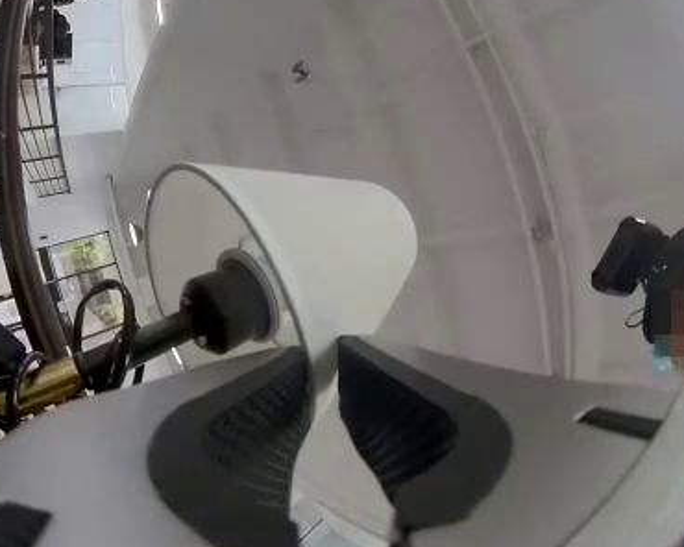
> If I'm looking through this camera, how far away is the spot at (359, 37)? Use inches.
About 75.6 in
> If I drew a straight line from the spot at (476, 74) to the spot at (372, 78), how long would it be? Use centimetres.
About 95.0 cm
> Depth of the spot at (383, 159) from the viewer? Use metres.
About 2.357 m
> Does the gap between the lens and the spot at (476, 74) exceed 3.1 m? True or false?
False
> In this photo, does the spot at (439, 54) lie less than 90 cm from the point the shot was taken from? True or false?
False
